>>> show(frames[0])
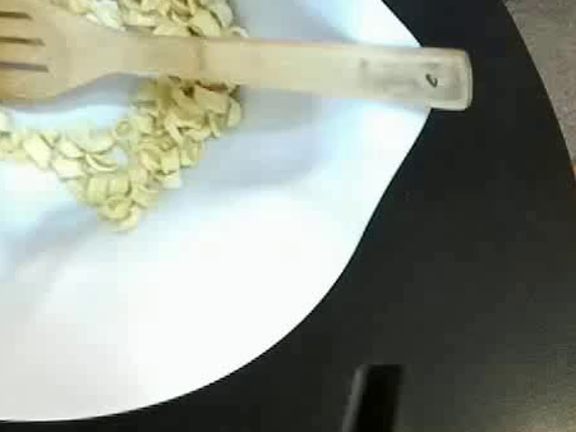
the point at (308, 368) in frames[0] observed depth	64.0 cm
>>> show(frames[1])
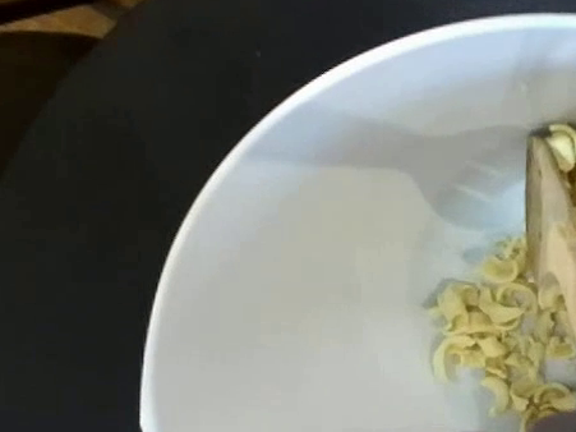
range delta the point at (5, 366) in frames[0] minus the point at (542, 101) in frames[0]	-9.4 cm
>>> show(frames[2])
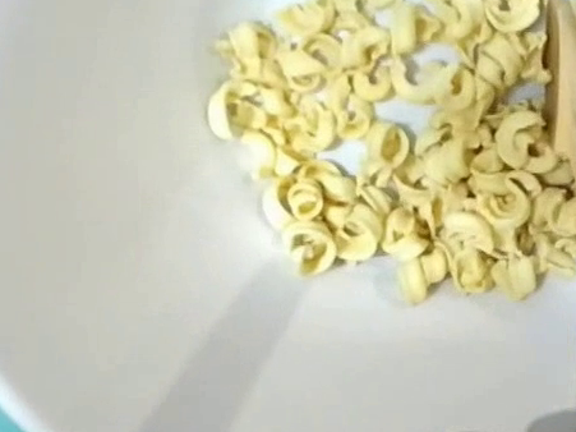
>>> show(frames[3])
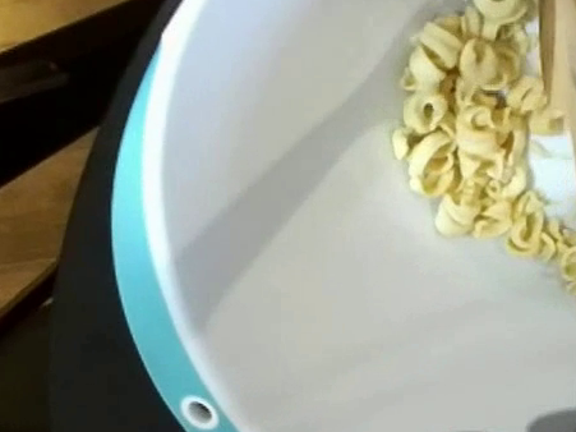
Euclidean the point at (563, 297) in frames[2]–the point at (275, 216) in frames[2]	12.7 cm
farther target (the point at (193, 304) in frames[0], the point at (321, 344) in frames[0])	the point at (321, 344) in frames[0]
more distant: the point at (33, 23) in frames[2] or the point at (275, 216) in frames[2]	the point at (275, 216) in frames[2]
